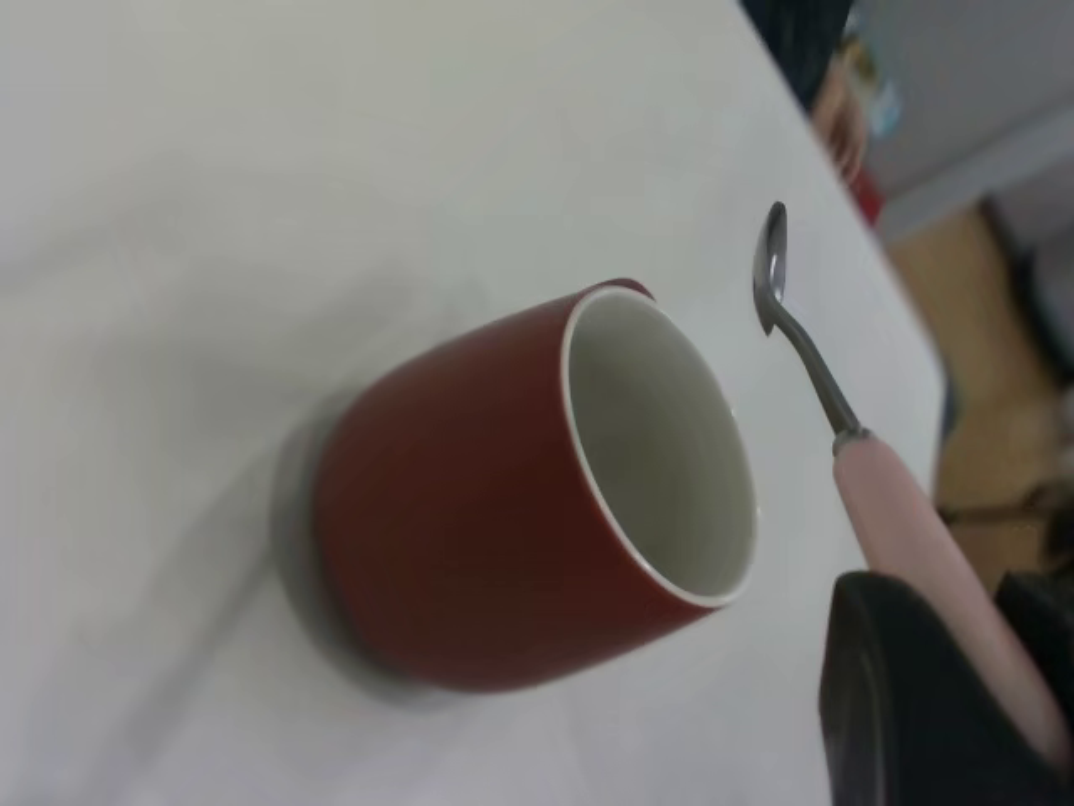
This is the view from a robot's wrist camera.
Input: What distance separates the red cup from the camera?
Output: 21.7 cm
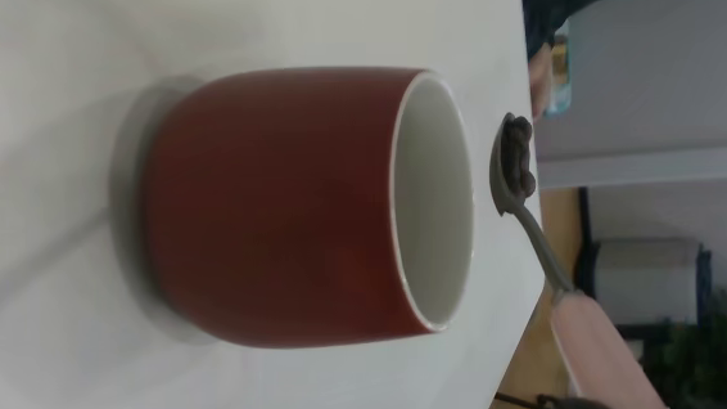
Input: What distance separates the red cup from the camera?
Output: 22.0 cm
